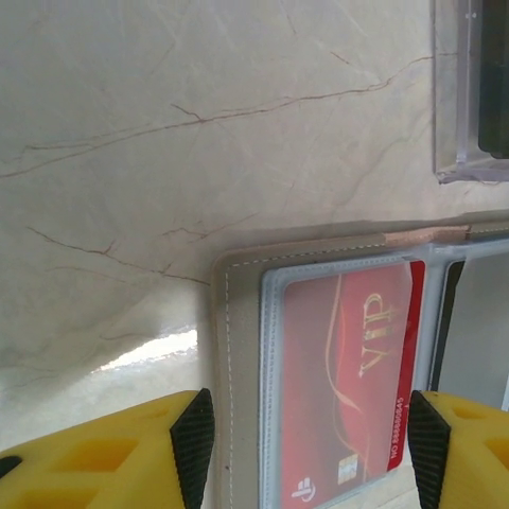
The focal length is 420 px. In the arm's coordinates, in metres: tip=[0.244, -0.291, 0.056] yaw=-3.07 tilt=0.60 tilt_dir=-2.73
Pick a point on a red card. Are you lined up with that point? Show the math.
Red card: pixel (346, 382)
Where the gripper would land if lowered straight down: (254, 359)
Gap right in the picture ~ 0.032 m
Gap up in the picture ~ -0.018 m
Picture right, in the arm's axes = (cos(yaw), sin(yaw)) = (cos(-3.07), sin(-3.07)) = (-0.997, -0.072)
Picture up, in the arm's axes = (-sin(yaw), cos(yaw)) = (0.072, -0.997)
Move = gap right * picture right + gap up * picture up = 0.032 * (-0.997, -0.072) + (-0.018) * (0.072, -0.997) = (-0.033, 0.016) m
Goal = tip + move = (0.244, -0.291) + (-0.033, 0.016) = (0.211, -0.275) m
Length of the move = sqrt((-0.033)**2 + 0.016**2) = 0.037 m
Lined up (within 0.02 m)? 0.037 >= 0.02, so no
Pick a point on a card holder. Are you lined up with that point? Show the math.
Card holder: pixel (243, 318)
Where the gripper would land if lowered straight down: (254, 359)
Gap right in the picture ~ -0.003 m
Gap up in the picture ~ 0.012 m
Picture right, in the arm's axes = (cos(yaw), sin(yaw)) = (cos(-3.07), sin(-3.07)) = (-0.997, -0.072)
Picture up, in the arm's axes = (-sin(yaw), cos(yaw)) = (0.072, -0.997)
Move = gap right * picture right + gap up * picture up = -0.003 * (-0.997, -0.072) + 0.012 * (0.072, -0.997) = (0.004, -0.012) m
Goal = tip + move = (0.244, -0.291) + (0.004, -0.012) = (0.248, -0.303) m
Length of the move = sqrt(0.004**2 + (-0.012)**2) = 0.013 m
Lined up (within 0.02 m)? 0.013 < 0.02, so yes
